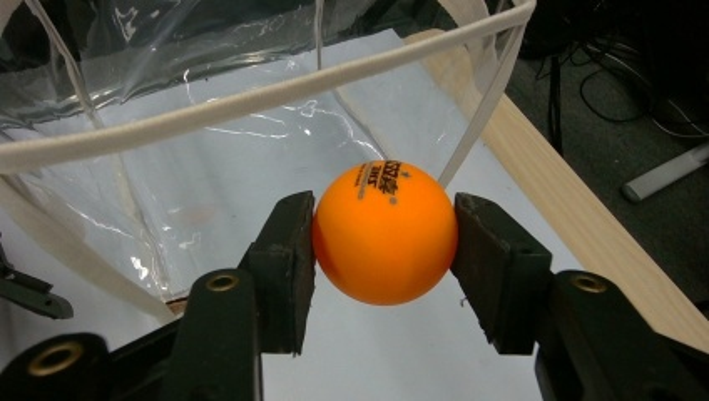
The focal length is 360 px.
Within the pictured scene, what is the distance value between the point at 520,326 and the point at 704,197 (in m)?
1.681

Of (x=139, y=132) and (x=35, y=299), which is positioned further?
(x=35, y=299)

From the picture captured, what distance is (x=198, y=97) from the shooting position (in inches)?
14.83

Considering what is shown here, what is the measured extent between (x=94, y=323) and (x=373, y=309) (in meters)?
0.216

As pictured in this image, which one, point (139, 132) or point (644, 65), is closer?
point (139, 132)

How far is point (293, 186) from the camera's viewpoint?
1.142ft

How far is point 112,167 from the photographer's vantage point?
0.332 metres

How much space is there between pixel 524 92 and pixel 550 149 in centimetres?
109.0

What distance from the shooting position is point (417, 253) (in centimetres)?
7.4

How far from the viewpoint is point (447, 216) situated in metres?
0.081

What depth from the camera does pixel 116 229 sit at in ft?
1.011

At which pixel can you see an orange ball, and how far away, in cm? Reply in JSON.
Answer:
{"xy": [387, 233], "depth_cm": 7.2}

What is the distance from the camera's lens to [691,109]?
1424 millimetres

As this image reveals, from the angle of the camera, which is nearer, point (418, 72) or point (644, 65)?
point (418, 72)

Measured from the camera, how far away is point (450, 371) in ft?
0.958

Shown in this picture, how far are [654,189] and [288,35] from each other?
1350 mm

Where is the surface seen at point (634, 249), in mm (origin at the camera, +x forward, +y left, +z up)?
(392, -305, -54)

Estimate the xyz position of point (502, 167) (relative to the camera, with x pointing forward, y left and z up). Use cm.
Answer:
(39.4, -16.1, 3.5)
